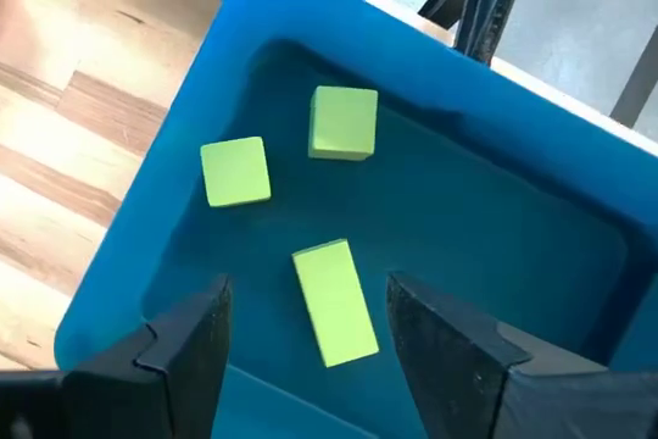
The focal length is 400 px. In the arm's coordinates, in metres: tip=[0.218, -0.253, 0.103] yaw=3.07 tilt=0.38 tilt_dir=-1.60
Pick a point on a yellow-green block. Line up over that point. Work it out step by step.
Yellow-green block: pixel (336, 306)
Spot straight below the gripper: (299, 260)
Gap right in the image ≈ 0.019 m
Gap up in the image ≈ -0.023 m
Image right, in the arm's axes = (cos(yaw), sin(yaw)) = (cos(3.07), sin(3.07)) = (-0.997, 0.072)
Image up, in the arm's axes = (-sin(yaw), cos(yaw)) = (-0.072, -0.997)
Move = gap right * image right + gap up * image up = 0.019 * (-0.997, 0.072) + (-0.023) * (-0.072, -0.997) = (-0.017, 0.024) m
Goal = tip + move = (0.218, -0.253) + (-0.017, 0.024) = (0.201, -0.229) m
Length of the move = sqrt((-0.017)^2 + 0.024^2) = 0.029 m
Lined up before moving (within 0.02 m)? 0.029 >= 0.02, so no
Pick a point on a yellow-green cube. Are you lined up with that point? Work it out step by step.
Yellow-green cube: pixel (343, 129)
Spot straight below the gripper: (299, 260)
Gap right in the image ≈ 0.021 m
Gap up in the image ≈ 0.064 m
Image right, in the arm's axes = (cos(yaw), sin(yaw)) = (cos(3.07), sin(3.07)) = (-0.997, 0.072)
Image up, in the arm's axes = (-sin(yaw), cos(yaw)) = (-0.072, -0.997)
Move = gap right * image right + gap up * image up = 0.021 * (-0.997, 0.072) + 0.064 * (-0.072, -0.997) = (-0.026, -0.062) m
Goal = tip + move = (0.218, -0.253) + (-0.026, -0.062) = (0.192, -0.315) m
Length of the move = sqrt((-0.026)^2 + (-0.062)^2) = 0.067 m
Lined up (within 0.02 m)? 0.067 >= 0.02, so no
